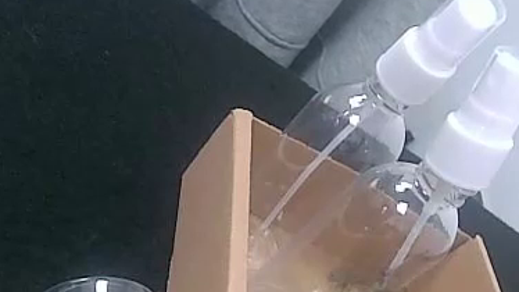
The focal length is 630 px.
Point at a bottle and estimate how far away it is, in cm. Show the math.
Pixel: (389, 227)
Endpoints: (368, 170), (444, 253)
Apparent size = sqrt((444 - 368)^2 + (253 - 170)^2) = 113 px
True size ≈ 4.0 cm
Distance from the camera = focal length * true size / apparent size = 630 * 4.0 / 113 = 22.3 cm
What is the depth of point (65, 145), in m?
0.28
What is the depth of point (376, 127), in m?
0.24
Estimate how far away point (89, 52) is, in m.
0.32
